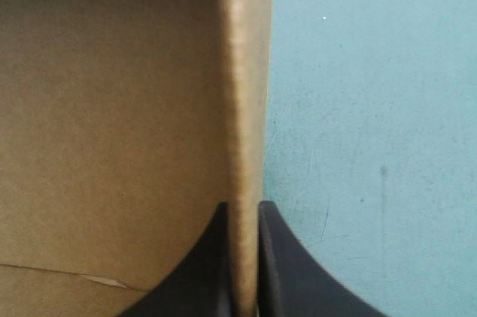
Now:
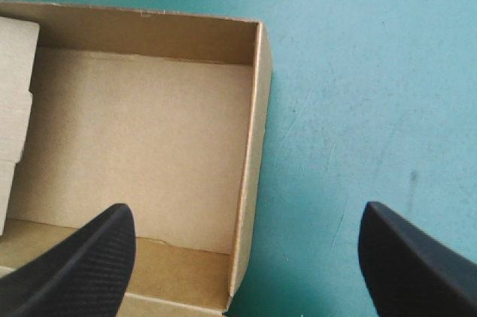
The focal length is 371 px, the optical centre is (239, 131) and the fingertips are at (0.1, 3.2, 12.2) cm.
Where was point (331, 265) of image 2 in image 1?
[323, 259]
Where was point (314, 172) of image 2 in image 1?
[298, 174]
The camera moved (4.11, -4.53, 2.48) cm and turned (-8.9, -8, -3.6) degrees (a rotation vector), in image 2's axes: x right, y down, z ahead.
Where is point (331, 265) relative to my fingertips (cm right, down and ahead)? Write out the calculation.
Match in image 1: (323, 259)
Lens distortion: small
With the camera's turn undone = (323, 259) rotated by (8.9, 8, 3.6) degrees = (368, 208)
Parallax in y = 208 - 265 = -57 px
Pixels from centre = 208 - 131 = 77 px
Depth = (focal length * move down - pixels from centre * move ahead) / parallax = (371 * (-4.53) - 77 * 2.48) / (-57) = (-1680.63 - 190.96) / (-57) = -1871.59 / (-57) = 32.8 cm
Right of the camera = (x - centre x) * depth / focal length = (331 - 239) * 32.8 / 371 = 8.1 cm
Down from the camera = (y - centre y) * depth / focal length = (265 - 131) * 32.8 / 371 = 11.8 cm
Offset = (right, down, depth) - fingertips = (8.1, 11.8, 32.8) - (0.1, 3.2, 12.2) = (8.0, 8.6, 20.6) cm
Between the fingers? no
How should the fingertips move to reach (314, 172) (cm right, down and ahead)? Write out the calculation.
Match in image 1: (298, 174)
Lens distortion: small
With the camera's turn undone = (298, 174) rotated by (8.9, 8, 3.6) degrees = (351, 122)
Parallax in y = 122 - 172 = -50 px
Pixels from centre = 122 - 131 = -9 px
Depth = (focal length * move down - pixels from centre * move ahead) / parallax = (371 * (-4.53) - (-9) * 2.48) / (-50) = (-1680.63 - (-22.32)) / (-50) = -1658.31 / (-50) = 33.2 cm
Right of the camera = (x - centre x) * depth / focal length = (314 - 239) * 33.2 / 371 = 6.7 cm
Down from the camera = (y - centre y) * depth / focal length = (172 - 131) * 33.2 / 371 = 3.7 cm
Offset = (right, down, depth) - fingertips = (6.7, 3.7, 33.2) - (0.1, 3.2, 12.2) = (6.6, 0.5, 21.0) cm
Between the fingers? no
